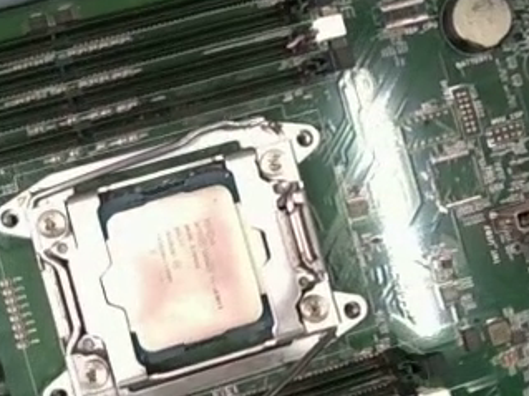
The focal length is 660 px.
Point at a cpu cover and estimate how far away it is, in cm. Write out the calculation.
Location: (65, 285)
Endpoints: (50, 305), (314, 227)
Size in the image = sqrt((314 - 50)^2 + (305 - 227)^2) = 275 px
Physical size: about 8.3 cm
Distance from the camera = focal length * physical size / size in the image = 660 * 8.3 / 275 = 19.9 cm
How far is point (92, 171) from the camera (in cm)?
19.9
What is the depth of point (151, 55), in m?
0.203
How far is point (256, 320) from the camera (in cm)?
19.8
